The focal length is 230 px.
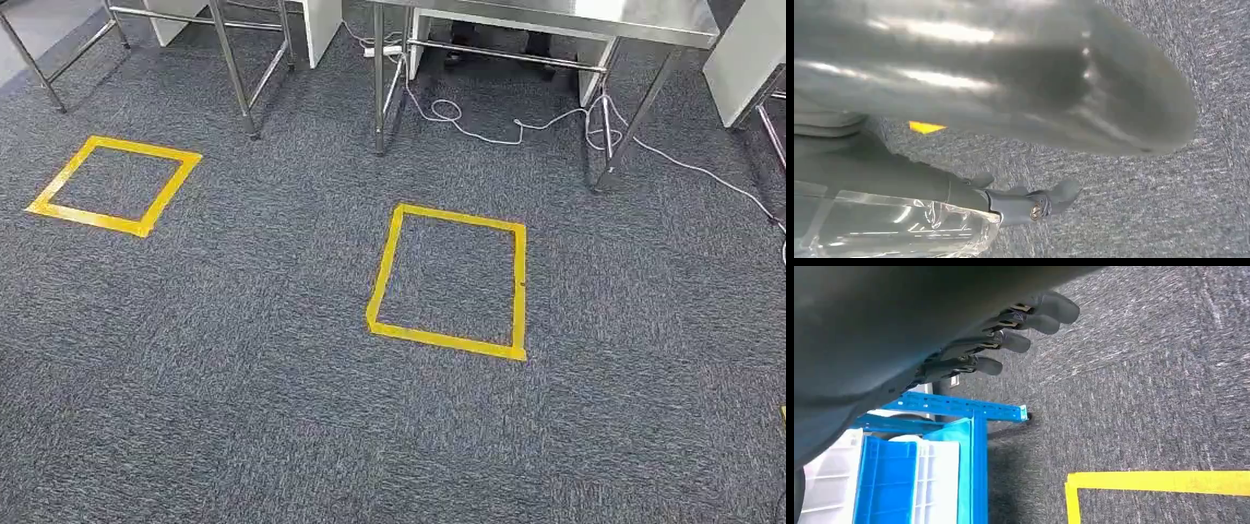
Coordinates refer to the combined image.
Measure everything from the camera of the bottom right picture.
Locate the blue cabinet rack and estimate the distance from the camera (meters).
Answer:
(956,408), 0.448 meters

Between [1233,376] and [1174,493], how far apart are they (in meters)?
0.19

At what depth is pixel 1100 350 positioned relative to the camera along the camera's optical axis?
467 millimetres

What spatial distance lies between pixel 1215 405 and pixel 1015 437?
1.436 ft

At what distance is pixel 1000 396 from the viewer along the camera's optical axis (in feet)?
2.28

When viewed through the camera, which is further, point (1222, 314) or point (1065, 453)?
point (1065, 453)

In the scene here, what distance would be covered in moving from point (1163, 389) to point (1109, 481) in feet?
0.64

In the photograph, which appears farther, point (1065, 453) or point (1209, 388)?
point (1065, 453)

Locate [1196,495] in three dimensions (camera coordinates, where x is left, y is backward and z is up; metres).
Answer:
(-0.254, -0.338, -0.147)

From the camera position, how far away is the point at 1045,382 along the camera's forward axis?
0.57 metres

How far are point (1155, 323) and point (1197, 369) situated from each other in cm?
10.5

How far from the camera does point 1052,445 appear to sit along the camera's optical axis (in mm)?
538

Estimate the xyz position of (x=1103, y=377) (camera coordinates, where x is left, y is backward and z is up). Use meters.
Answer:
(-0.154, -0.459, 0.039)

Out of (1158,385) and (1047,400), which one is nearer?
(1158,385)

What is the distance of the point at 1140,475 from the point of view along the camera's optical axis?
0.40m

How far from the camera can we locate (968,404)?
0.47m

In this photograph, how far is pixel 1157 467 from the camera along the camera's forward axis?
37.8 cm

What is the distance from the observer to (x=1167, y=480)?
0.37 metres
